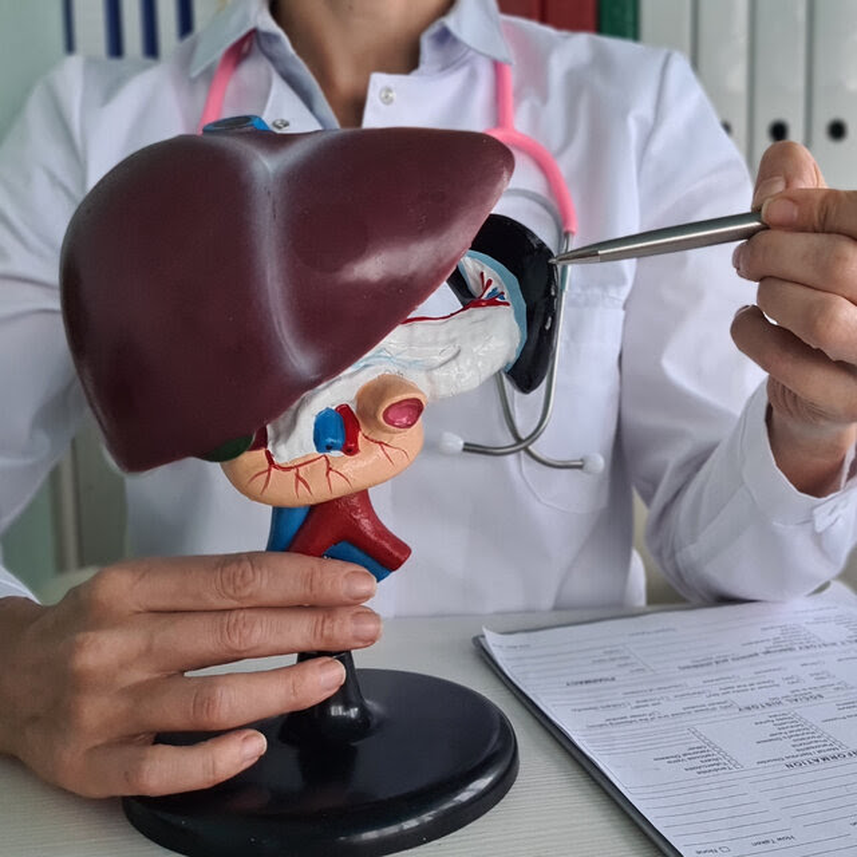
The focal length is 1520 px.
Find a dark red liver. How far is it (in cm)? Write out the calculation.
Position in the image: (257, 269)
Edges: (76, 366), (498, 145)
Size in pixels = √((498 - 76)² + (366 - 145)²) = 476 px
Physical size ≈ 16.3 cm
Depth = focal length · physical size / size in pixels = 1520 · 16.3 / 476 = 52.1 cm
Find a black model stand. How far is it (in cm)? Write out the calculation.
Position in the image: (348, 775)
Edges: (142, 832), (512, 730)
Size in pixels = √((512 - 142)² + (832 - 730)²) = 384 px
Physical size ≈ 14.2 cm
Depth = focal length · physical size / size in pixels = 1520 · 14.2 / 384 = 56.2 cm
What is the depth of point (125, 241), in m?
0.52
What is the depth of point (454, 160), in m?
0.53
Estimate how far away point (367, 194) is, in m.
0.52
